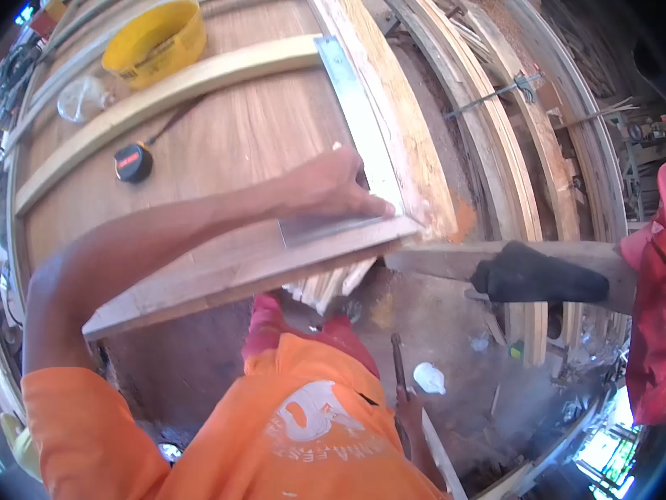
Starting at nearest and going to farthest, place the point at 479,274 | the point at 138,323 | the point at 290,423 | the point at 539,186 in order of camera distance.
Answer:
the point at 290,423, the point at 138,323, the point at 479,274, the point at 539,186

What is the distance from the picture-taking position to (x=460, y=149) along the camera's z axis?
1549mm

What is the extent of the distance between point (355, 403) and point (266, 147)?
1.364 ft

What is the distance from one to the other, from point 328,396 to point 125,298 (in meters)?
0.338

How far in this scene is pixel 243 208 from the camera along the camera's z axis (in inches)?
7.65

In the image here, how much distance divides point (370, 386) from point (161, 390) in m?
1.694

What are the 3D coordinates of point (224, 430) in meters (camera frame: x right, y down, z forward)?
(-0.113, 0.188, 0.201)

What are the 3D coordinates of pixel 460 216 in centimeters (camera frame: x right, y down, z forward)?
(86.1, -23.6, 157.2)

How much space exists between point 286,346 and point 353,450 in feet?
0.888

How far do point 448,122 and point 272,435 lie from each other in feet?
6.483

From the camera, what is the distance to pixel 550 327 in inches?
62.02

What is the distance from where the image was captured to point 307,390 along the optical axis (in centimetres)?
33.1

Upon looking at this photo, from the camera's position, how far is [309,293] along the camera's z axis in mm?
1166

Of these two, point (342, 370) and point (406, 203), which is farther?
point (342, 370)

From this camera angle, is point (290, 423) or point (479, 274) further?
point (479, 274)

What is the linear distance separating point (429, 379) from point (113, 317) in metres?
1.654

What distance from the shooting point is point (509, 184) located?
114.2 cm

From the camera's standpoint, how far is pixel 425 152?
1.211ft

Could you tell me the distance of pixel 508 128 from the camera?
1.065 m

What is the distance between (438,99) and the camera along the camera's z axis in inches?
62.25

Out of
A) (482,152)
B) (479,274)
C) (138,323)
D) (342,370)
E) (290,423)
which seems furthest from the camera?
(482,152)

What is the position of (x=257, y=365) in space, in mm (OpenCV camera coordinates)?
(-139, 213, 427)
